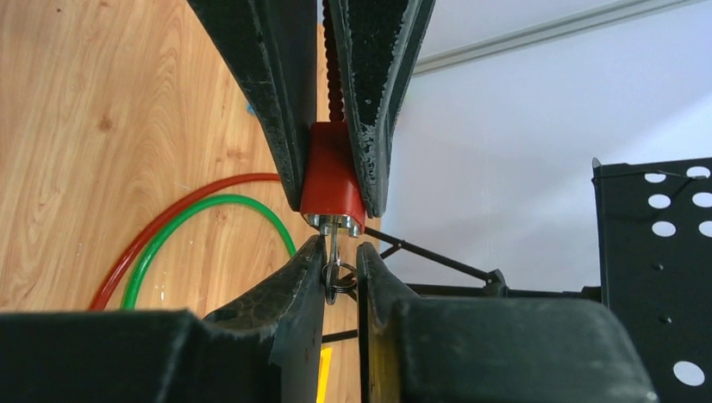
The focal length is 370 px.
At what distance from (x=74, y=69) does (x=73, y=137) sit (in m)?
0.069

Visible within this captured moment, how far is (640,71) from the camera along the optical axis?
668 millimetres

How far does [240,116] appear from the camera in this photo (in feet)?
1.753

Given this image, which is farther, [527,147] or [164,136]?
[527,147]

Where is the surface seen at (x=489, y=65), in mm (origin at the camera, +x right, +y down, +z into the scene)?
(300, -309, 830)

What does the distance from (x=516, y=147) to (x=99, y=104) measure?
70.4 centimetres

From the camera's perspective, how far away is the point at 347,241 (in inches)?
29.12

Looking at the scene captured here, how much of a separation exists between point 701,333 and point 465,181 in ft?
1.564

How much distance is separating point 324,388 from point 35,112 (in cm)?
55.6

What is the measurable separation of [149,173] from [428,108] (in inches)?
25.62

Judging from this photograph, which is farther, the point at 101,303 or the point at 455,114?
the point at 455,114

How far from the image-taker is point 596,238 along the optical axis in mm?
647

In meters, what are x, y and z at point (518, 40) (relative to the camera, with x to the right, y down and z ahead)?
(0.348, -0.345, 0.787)

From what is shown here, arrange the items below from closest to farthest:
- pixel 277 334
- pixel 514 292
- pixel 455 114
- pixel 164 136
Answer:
pixel 277 334 < pixel 164 136 < pixel 514 292 < pixel 455 114

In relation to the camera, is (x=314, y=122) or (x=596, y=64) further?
(x=596, y=64)

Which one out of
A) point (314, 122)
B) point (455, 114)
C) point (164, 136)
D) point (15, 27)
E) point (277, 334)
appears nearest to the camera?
point (277, 334)

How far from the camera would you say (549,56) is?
76.3cm

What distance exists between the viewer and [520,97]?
775mm

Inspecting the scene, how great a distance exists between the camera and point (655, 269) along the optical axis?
1.376ft

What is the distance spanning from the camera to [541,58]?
76.9cm

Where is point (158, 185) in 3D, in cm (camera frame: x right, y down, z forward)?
(-23.0, -1.9, 42.7)

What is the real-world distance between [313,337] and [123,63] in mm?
432

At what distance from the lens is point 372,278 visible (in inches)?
3.86
